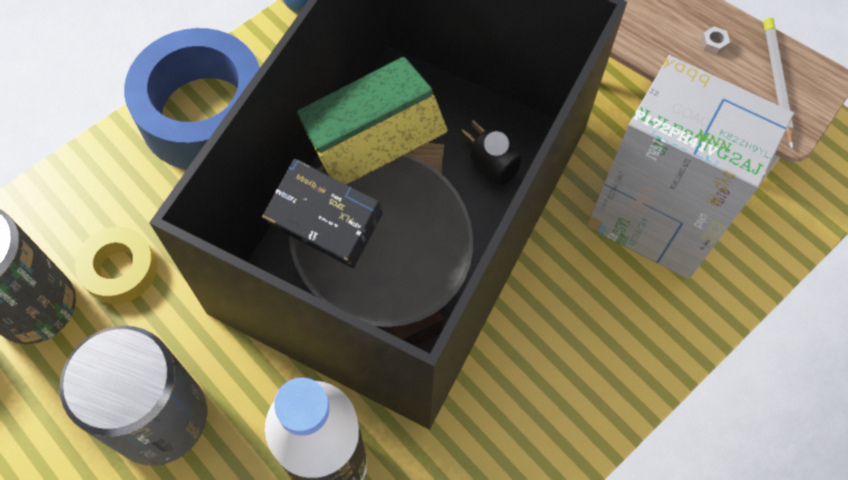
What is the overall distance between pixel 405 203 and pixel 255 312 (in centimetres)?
15.3

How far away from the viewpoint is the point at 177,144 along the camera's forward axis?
0.726 m

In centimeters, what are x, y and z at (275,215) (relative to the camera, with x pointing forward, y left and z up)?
(59.4, 9.9, 1.6)

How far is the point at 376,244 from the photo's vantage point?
697 mm

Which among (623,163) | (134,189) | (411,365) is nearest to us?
(411,365)

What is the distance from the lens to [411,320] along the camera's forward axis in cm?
63.9

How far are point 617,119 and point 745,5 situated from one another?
1410 millimetres

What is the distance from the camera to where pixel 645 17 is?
2.471 ft

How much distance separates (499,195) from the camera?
2.478 feet

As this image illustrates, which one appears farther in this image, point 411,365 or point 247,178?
point 247,178

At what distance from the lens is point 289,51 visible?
625 millimetres

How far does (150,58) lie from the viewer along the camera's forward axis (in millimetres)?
755

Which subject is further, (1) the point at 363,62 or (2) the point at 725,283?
(1) the point at 363,62

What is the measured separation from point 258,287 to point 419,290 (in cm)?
15.8

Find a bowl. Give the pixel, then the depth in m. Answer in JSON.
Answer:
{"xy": [399, 249], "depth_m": 0.701}

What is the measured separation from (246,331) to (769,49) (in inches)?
18.93

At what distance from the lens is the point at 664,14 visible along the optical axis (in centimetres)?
75.5

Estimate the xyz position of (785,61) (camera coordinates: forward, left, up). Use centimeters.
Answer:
(73.6, -29.8, 14.7)
